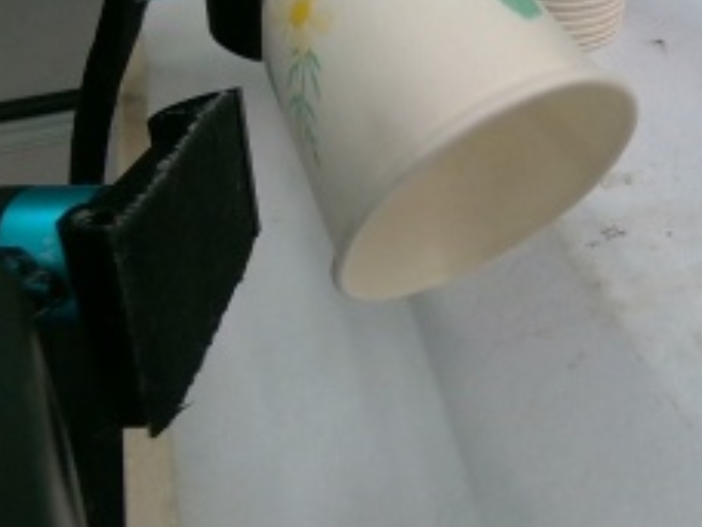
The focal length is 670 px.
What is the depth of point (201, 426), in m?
0.199
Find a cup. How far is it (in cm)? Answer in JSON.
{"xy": [460, 124], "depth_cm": 10.2}
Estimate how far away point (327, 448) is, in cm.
19.2
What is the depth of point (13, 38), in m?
1.571
